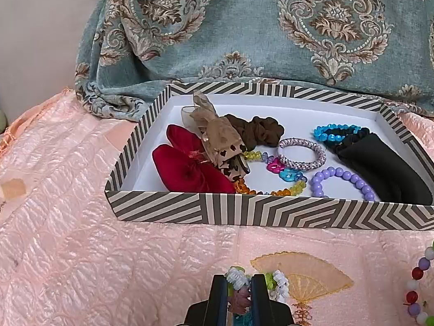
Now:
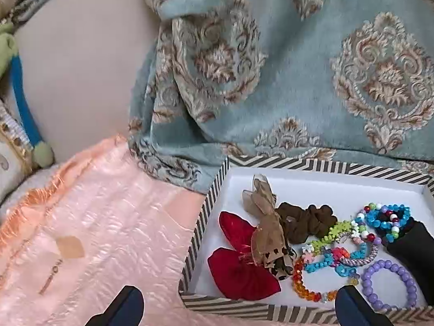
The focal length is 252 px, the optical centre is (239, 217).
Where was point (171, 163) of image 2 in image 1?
[115, 101]
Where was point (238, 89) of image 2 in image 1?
[183, 28]
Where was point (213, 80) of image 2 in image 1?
[159, 22]
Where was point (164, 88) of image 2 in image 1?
[111, 32]
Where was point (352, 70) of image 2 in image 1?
[298, 7]
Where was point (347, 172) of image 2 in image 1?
[292, 95]
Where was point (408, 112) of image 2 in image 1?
[357, 47]
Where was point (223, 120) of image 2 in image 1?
[167, 57]
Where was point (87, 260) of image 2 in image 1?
[28, 194]
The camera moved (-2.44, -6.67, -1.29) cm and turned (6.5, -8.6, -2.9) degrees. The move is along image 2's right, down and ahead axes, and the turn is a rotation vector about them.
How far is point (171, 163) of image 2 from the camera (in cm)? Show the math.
Match in image 1: (115, 101)
Lens distortion: too large to triangulate
Depth by eye: about 40.3 cm
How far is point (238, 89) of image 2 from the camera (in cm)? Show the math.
Match in image 1: (183, 28)
Lens distortion: too large to triangulate
Depth by eye: about 39.1 cm
